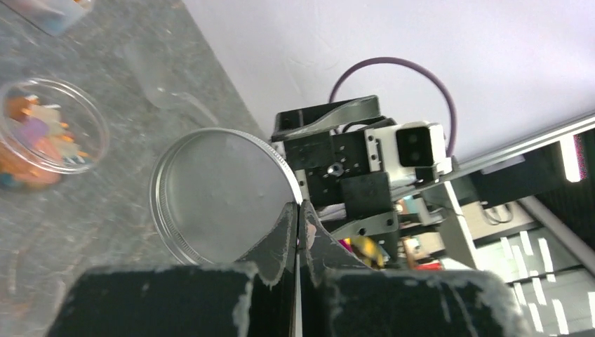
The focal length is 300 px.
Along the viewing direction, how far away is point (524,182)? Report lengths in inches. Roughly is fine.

37 in.

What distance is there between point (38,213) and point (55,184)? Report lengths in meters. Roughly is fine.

0.03 m.

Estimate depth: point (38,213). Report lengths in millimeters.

260 mm.

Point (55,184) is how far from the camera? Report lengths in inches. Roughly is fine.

11 in.

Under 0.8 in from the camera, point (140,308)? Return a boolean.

False

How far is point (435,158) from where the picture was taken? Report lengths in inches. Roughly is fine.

12 in.

